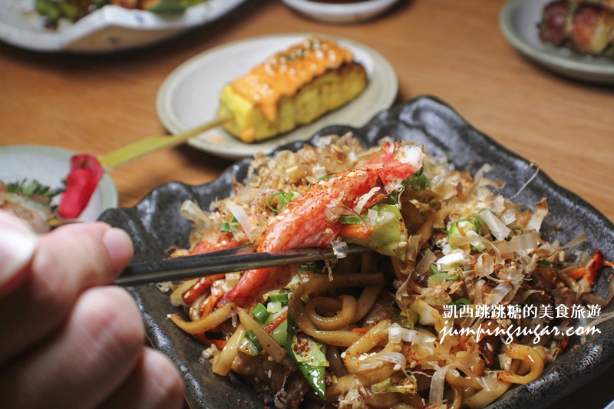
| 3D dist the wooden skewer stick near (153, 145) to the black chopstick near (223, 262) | 0.20 m |
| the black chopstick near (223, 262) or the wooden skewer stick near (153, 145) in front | The black chopstick |
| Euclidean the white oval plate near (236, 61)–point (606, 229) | 0.31 m |
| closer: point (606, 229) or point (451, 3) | Point (606, 229) |
